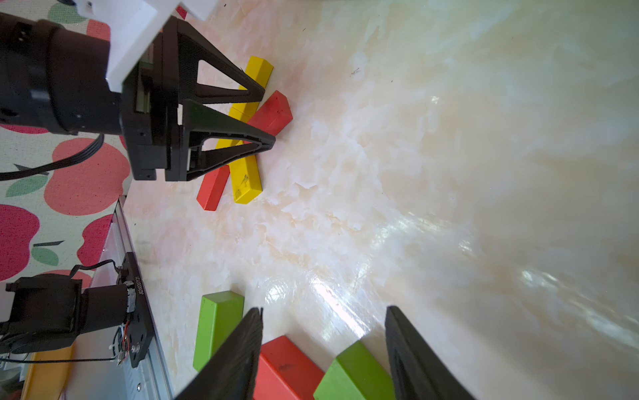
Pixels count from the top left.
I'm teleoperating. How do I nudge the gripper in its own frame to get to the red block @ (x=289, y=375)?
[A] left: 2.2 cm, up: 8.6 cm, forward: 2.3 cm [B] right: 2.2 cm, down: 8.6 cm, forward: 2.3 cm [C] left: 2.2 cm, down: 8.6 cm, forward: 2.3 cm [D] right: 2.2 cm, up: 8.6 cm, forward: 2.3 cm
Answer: [C] left: 2.2 cm, down: 8.6 cm, forward: 2.3 cm
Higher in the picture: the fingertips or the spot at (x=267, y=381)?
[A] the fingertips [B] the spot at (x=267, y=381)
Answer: [A] the fingertips
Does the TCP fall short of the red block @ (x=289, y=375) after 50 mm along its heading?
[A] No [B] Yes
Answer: [A] No
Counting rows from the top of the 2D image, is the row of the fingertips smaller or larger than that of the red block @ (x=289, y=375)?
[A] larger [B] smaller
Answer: [B] smaller
